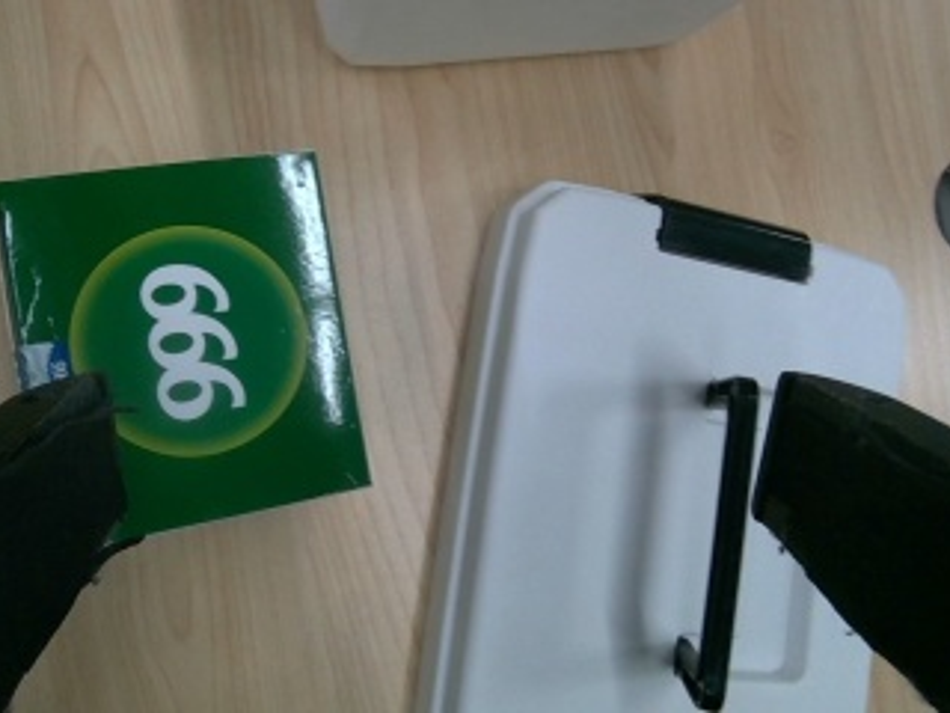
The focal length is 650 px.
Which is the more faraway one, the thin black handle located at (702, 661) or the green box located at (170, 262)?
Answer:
That's the thin black handle.
